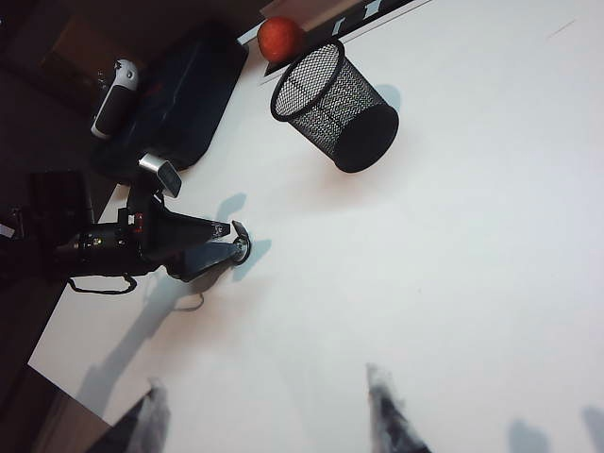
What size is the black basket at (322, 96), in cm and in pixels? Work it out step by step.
Physical size ≈ 12.9 cm
Edge pixels: (293, 62), (374, 163)
Size in the image = √((374 - 293)² + (163 - 62)²) = 129 px
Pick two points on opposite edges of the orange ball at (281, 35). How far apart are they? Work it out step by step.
Physical size ≈ 7.2 cm
Edge pixels: (263, 55), (295, 22)
Size in the image = √((295 - 263)² + (55 - 22)²) = 46 px
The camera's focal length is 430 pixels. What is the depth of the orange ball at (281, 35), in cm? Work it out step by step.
Distance from the camera = focal length × physical size / size in the image = 430 × 7.2 / 46 = 67.3 cm
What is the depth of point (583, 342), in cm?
24.0
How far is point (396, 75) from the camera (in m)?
0.474
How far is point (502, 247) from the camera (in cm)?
29.9
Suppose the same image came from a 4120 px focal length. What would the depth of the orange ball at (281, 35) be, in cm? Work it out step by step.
Distance from the camera = focal length × physical size / size in the image = 4120 × 7.2 / 46 = 644.9 cm
